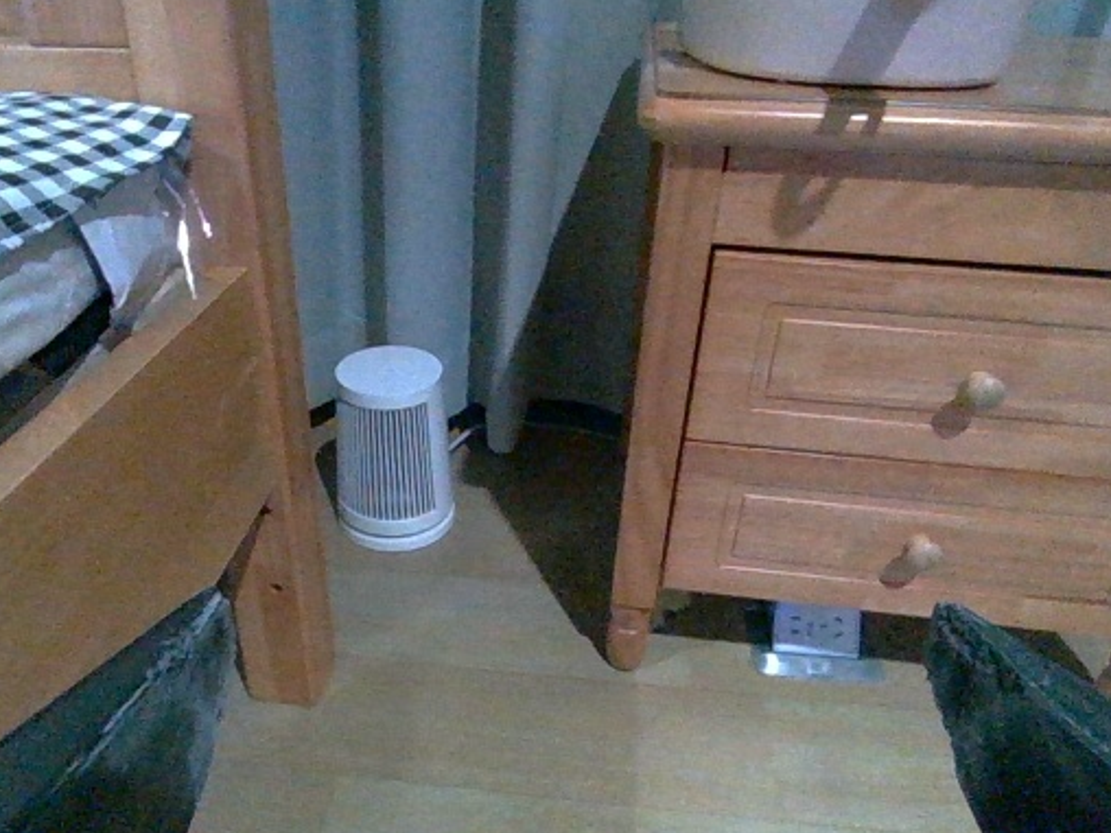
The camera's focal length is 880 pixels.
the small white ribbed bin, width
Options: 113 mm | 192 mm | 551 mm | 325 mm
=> 113 mm
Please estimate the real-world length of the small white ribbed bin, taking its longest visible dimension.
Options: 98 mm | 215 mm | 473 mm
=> 215 mm
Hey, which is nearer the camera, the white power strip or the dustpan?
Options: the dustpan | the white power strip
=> the dustpan
